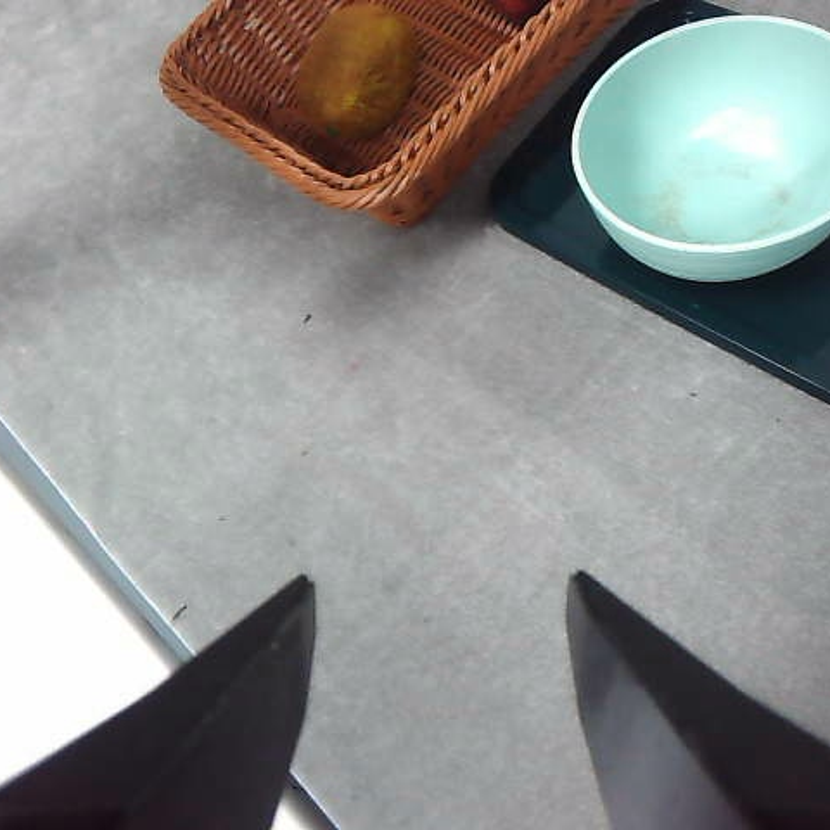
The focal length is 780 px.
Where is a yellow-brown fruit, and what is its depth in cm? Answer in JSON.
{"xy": [358, 66], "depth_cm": 40.1}
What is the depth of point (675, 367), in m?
0.343
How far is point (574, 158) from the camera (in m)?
0.325
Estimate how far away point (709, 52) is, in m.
0.348
